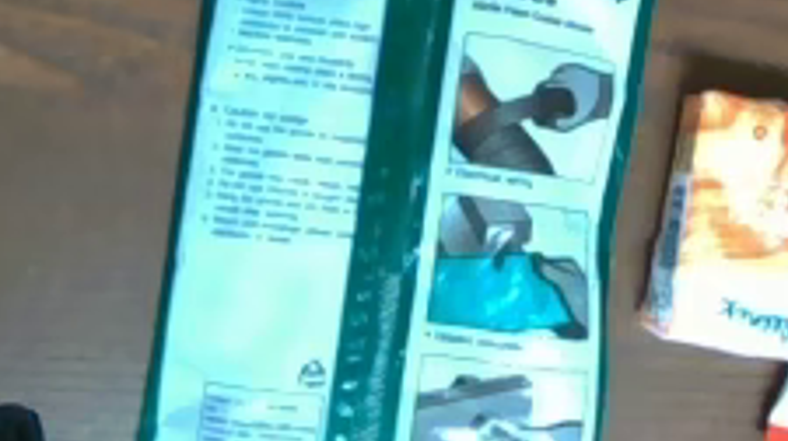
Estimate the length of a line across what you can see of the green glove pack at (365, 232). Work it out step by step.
Real size ≈ 12.8 cm
Opposite edges: (177, 209), (608, 262)
Size in pixels = √((608 − 177)² + (262 − 209)²) = 434 px
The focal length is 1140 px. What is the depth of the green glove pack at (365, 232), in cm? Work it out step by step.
Depth = focal length × real size ÷ size in pixels = 1140 × 12.8 ÷ 434 = 33.6 cm
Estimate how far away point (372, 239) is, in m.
0.332
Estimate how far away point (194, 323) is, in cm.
32.5
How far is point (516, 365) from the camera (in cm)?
33.2
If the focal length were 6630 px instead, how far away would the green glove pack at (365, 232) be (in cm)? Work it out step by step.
Depth = focal length × real size ÷ size in pixels = 6630 × 12.8 ÷ 434 = 195.5 cm
